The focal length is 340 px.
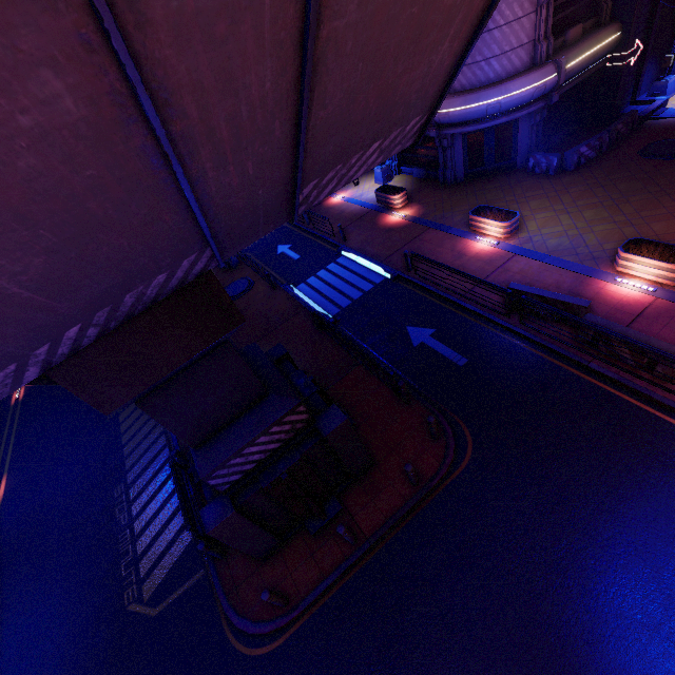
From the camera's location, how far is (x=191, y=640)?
864cm

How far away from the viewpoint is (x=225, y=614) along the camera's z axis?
8.81 metres

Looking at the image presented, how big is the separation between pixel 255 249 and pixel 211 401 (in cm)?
1824

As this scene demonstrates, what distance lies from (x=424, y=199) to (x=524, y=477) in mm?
16489

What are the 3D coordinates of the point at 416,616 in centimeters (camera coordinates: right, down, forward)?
(177, 628, 760)

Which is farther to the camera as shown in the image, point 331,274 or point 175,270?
point 331,274

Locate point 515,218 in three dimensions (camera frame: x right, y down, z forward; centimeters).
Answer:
(779, -520, 1479)

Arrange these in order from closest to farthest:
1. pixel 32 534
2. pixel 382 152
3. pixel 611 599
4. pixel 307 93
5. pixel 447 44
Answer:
pixel 307 93 → pixel 447 44 → pixel 382 152 → pixel 611 599 → pixel 32 534

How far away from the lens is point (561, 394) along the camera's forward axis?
9945 mm

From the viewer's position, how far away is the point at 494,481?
8.95m

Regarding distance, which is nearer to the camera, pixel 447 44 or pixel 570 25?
pixel 447 44

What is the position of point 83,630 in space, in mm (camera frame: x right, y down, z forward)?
(-7257, 8374, 9656)

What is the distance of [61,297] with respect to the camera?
3.61 meters

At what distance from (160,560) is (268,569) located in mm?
3843

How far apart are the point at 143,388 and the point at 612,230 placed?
1716cm

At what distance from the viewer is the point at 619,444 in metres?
8.62

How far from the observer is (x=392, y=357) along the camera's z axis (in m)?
13.0

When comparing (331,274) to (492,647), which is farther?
(331,274)

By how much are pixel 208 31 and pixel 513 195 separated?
19.0m

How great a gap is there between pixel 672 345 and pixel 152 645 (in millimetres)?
15724

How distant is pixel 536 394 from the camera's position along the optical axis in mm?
10188

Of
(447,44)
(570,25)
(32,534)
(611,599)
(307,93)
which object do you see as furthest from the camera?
(570,25)

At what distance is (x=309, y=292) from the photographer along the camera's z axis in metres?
17.7
